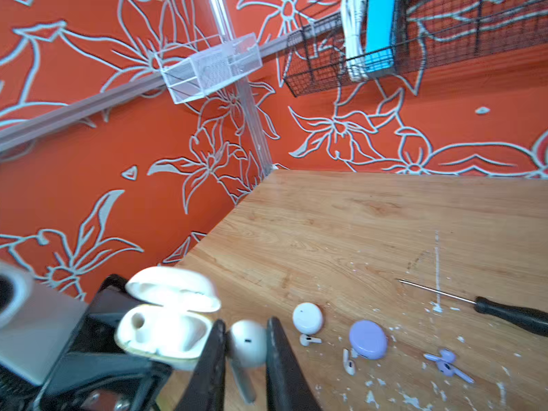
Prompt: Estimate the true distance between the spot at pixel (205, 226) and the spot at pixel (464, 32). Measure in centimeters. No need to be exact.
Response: 77 cm

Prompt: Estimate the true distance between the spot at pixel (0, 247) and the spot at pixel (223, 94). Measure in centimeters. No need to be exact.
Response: 68 cm

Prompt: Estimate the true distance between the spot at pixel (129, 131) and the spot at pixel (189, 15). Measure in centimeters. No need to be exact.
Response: 38 cm

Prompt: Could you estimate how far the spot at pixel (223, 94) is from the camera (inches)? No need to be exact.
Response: 30 in

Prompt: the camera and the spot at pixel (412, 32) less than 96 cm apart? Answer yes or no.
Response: yes

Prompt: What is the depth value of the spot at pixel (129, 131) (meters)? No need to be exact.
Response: 0.54 m

